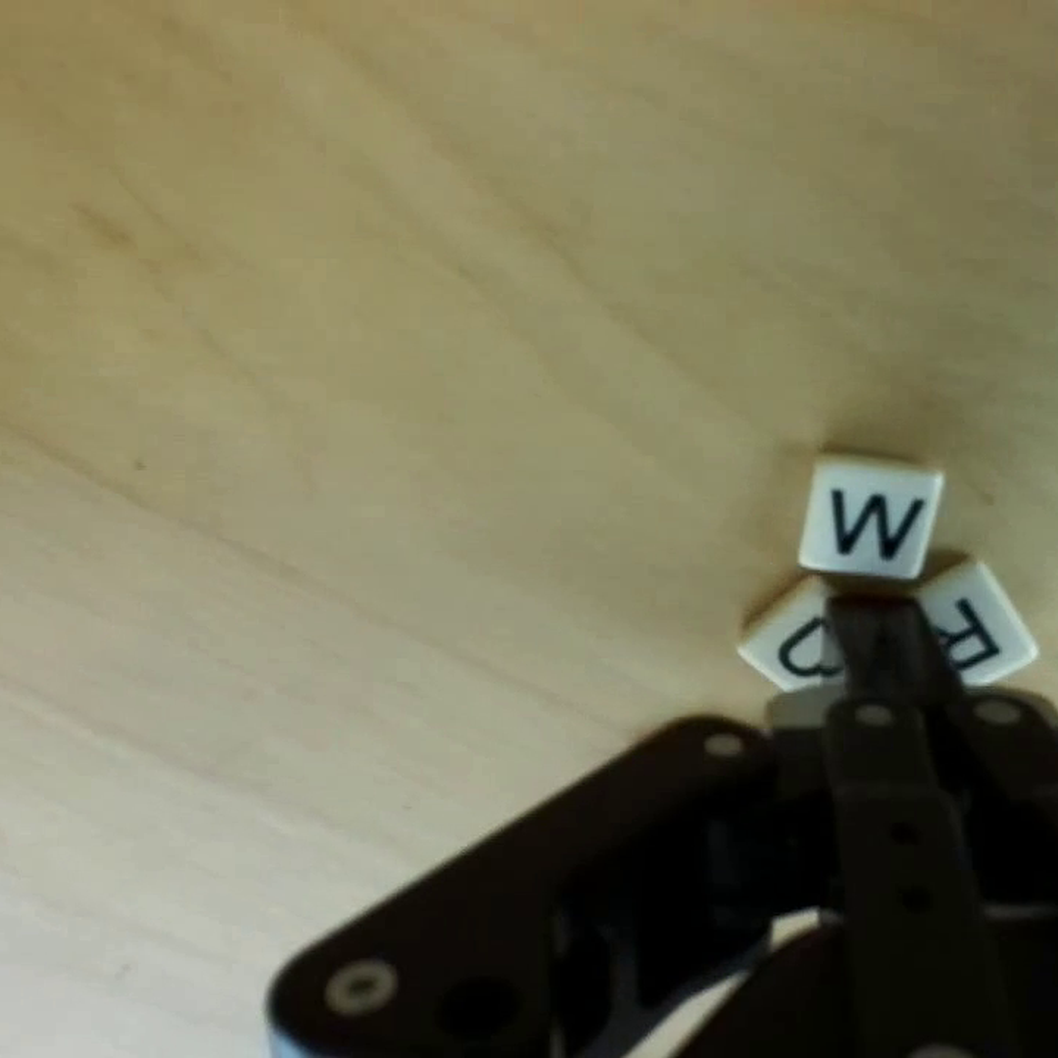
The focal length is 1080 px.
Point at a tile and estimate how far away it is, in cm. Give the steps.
Location: (872, 494)
Edges: (808, 507), (932, 530)
Span in the image = √((932 − 808)² + (530 − 507)²) = 126 px
Actual span ≈ 1.9 cm
Distance = focal length × actual span / span in the image = 1080 × 1.9 / 126 = 16.3 cm
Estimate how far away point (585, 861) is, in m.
0.10
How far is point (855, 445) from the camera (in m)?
0.16
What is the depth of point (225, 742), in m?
0.20
